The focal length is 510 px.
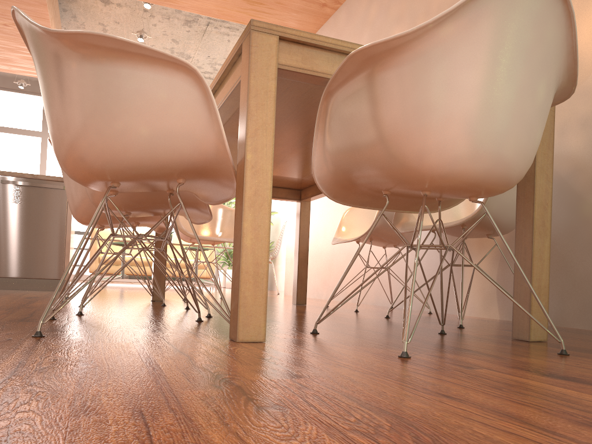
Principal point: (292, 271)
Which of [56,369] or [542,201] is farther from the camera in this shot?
[542,201]

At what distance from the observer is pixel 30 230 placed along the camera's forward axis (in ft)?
12.9

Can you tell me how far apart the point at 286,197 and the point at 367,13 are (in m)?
2.04

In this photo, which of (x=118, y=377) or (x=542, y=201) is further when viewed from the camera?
(x=542, y=201)

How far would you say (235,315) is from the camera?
4.23 feet

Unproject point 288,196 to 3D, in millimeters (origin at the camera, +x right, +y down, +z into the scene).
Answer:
(-27, -509, 3447)

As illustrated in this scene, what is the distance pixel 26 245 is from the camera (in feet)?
12.8

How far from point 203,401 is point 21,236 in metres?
3.82

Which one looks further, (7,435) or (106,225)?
(106,225)

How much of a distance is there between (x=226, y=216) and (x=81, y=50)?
2760mm

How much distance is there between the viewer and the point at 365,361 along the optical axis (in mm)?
1051

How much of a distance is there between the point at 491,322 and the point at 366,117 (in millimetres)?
1577

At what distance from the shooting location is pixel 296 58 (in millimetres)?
1339

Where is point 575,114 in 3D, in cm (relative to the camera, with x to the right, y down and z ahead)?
(132, -73, 239)

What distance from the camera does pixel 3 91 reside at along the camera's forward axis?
837 centimetres

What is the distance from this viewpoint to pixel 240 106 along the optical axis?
133cm

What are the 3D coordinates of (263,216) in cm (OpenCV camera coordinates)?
(-7, -14, 129)

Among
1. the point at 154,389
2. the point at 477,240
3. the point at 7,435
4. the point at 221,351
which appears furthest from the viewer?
the point at 477,240

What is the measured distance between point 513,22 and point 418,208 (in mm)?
669

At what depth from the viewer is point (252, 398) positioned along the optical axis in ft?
2.23

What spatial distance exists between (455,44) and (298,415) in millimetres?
954

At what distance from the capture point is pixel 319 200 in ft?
16.7

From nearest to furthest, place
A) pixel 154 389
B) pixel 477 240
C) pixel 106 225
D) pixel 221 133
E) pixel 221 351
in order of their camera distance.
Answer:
pixel 154 389, pixel 221 351, pixel 221 133, pixel 106 225, pixel 477 240
